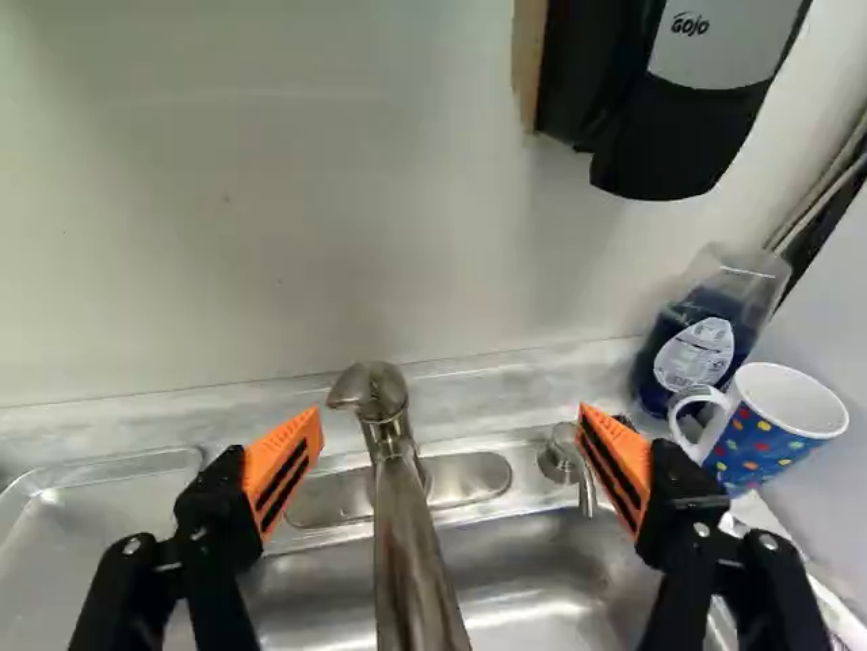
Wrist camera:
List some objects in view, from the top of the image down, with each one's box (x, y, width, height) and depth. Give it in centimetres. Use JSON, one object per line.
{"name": "black soap dispenser", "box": [534, 0, 276, 201], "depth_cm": 16.7}
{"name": "blue dish soap bottle", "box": [630, 243, 161, 175], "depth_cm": 31.4}
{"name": "blue polka dot mug", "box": [668, 362, 181, 134], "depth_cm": 27.5}
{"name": "silver metal faucet", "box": [326, 362, 145, 289], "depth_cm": 13.9}
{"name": "silver metal faucet", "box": [536, 422, 60, 96], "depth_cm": 38.1}
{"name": "stainless steel sink", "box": [242, 429, 416, 222], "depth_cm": 42.7}

